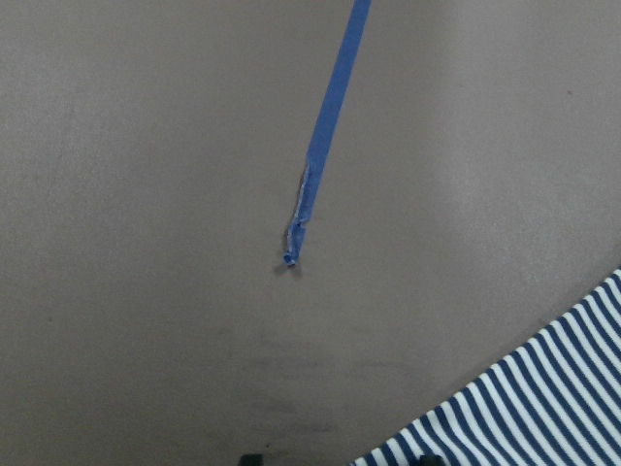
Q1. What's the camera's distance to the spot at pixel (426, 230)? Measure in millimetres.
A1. 199 mm

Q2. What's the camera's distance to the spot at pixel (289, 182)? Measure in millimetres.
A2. 209 mm

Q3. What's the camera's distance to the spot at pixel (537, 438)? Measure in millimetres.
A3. 158 mm

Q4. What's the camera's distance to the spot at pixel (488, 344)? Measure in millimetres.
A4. 177 mm

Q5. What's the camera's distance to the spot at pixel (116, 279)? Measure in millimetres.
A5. 184 mm

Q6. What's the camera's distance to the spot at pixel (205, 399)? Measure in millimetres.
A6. 163 mm

